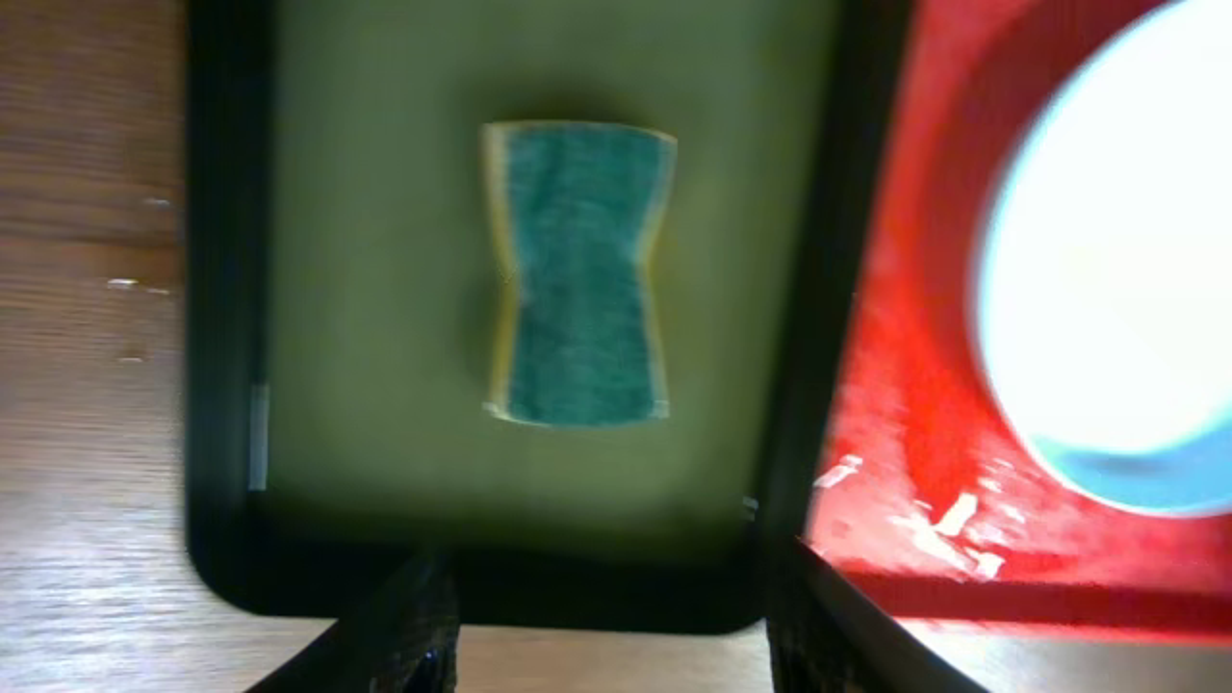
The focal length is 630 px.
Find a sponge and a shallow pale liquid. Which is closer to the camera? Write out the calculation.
Sponge: pixel (580, 174), depth: about 18.1 cm
Shallow pale liquid: pixel (399, 468), depth: about 22.1 cm
Depths: 18.1 < 22.1
Closer: sponge
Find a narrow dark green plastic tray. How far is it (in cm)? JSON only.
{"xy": [280, 574], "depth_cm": 21.0}
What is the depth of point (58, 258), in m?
0.196
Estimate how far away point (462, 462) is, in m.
0.223
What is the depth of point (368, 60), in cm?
19.2
